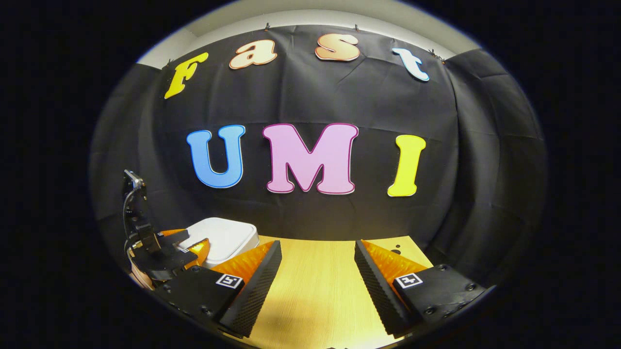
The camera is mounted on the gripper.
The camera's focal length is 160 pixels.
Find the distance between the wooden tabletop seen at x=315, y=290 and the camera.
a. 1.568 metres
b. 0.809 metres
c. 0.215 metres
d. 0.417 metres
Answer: d
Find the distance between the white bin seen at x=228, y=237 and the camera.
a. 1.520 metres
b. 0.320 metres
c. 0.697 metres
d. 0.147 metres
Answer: b
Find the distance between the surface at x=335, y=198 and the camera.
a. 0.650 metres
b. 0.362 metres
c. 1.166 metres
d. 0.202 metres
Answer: a
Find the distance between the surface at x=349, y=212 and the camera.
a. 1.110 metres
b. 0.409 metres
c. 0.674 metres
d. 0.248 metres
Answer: c
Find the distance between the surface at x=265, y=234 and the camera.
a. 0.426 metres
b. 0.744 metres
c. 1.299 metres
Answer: b
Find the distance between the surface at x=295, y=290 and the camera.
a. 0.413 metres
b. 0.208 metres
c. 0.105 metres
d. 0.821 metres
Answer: a
